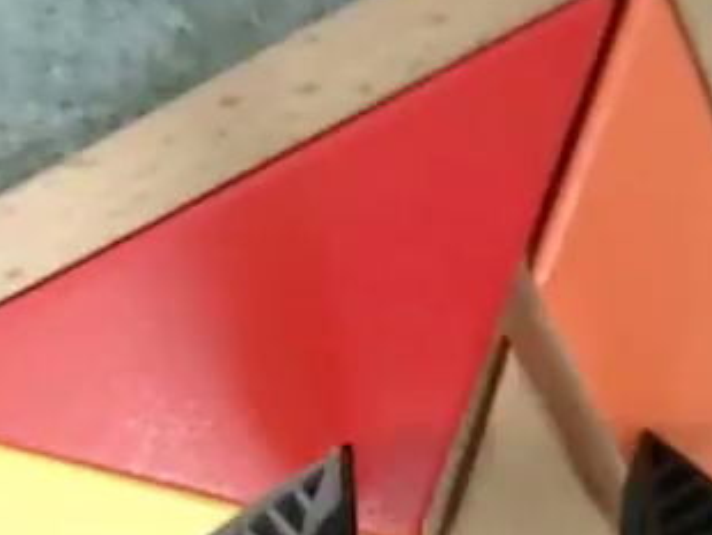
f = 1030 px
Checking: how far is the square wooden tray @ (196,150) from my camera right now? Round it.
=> Looks like 5 in.
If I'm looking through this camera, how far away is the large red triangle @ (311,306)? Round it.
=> The camera is 5 in from the large red triangle @ (311,306).
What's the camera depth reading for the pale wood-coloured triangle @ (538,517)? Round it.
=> Looks like 5 in.
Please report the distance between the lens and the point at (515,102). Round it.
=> Around 4 in.
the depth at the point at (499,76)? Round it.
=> 4 in or so.
